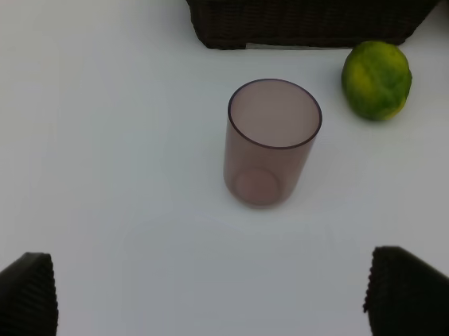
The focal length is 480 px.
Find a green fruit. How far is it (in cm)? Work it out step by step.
Location: (376, 79)
Edge pixels: (366, 119), (385, 43)
Span in pixels = √((385 - 366)² + (119 - 43)²) = 78 px
Actual span ≈ 7.1 cm
Depth = focal length × actual span / span in pixels = 480 × 7.1 / 78 = 43.7 cm
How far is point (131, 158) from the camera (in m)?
0.438
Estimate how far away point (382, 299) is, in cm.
11.4
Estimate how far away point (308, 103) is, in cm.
35.4
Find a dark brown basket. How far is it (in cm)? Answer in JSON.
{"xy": [306, 21], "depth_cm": 48.9}
